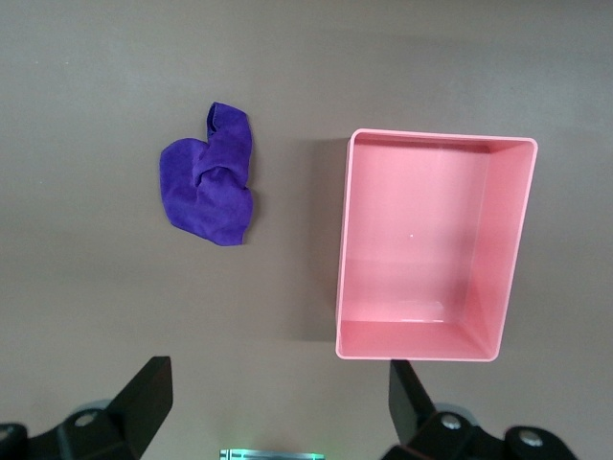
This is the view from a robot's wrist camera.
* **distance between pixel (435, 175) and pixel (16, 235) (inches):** 26.1
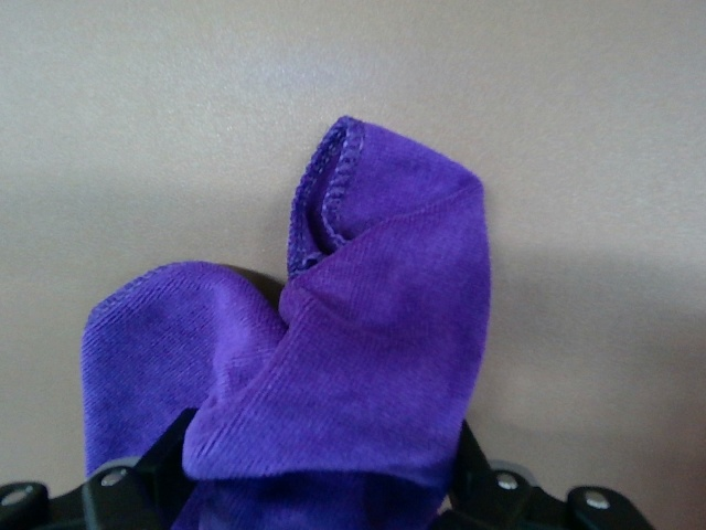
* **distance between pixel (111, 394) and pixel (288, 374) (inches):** 3.4
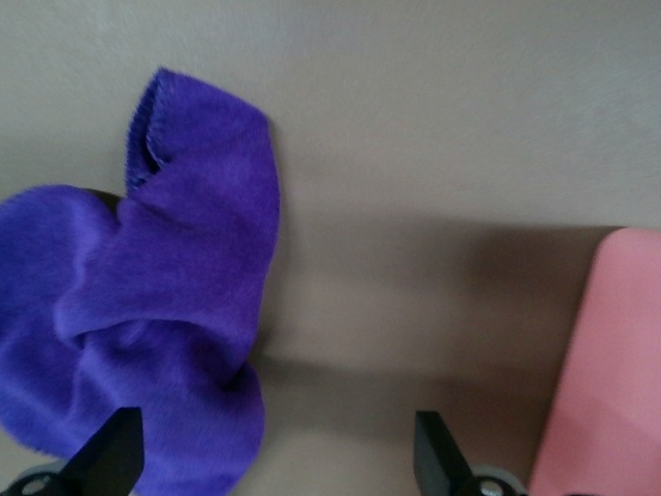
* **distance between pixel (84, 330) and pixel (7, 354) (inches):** 2.9
